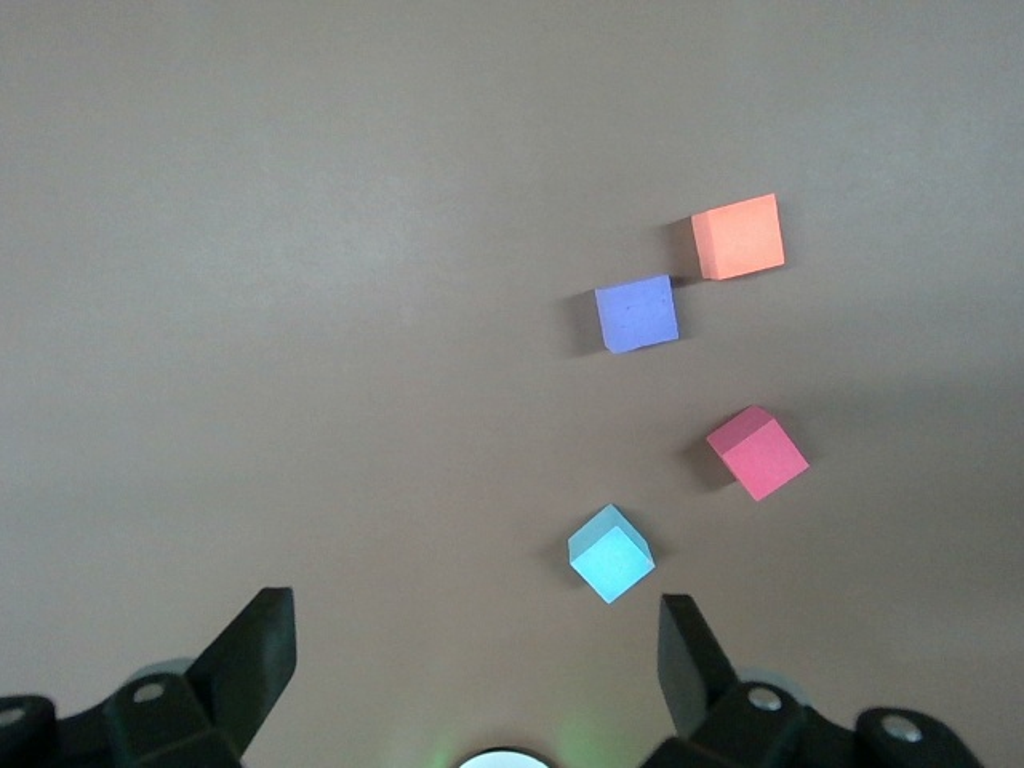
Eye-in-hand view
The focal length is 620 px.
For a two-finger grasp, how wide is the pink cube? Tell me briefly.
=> About 2.3 inches.
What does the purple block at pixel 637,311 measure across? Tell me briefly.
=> 2.6 inches wide.
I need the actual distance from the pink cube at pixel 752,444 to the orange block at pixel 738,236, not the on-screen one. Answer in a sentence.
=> That's roughly 7.5 inches.
